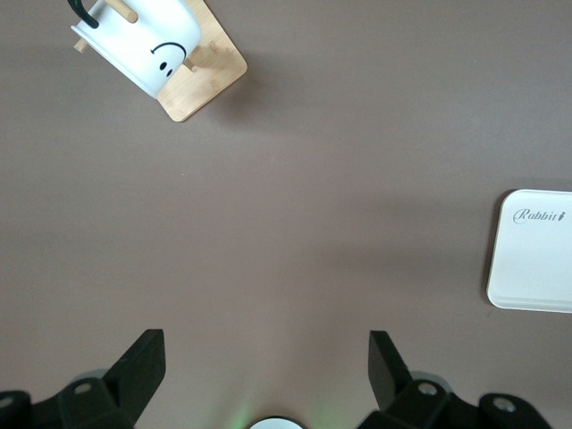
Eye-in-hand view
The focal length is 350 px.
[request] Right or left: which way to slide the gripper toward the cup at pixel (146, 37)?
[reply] left
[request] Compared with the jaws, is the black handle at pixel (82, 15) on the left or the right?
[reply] left
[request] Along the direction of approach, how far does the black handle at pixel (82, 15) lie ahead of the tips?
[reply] 151 mm
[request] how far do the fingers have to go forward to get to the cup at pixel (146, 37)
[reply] 171 mm
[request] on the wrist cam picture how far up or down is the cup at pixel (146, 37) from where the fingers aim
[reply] up by 214 mm
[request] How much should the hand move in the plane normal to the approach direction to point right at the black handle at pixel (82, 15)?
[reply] left by 167 mm, up by 224 mm
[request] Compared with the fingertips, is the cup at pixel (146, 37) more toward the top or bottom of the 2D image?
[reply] top
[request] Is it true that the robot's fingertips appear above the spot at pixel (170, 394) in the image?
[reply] yes
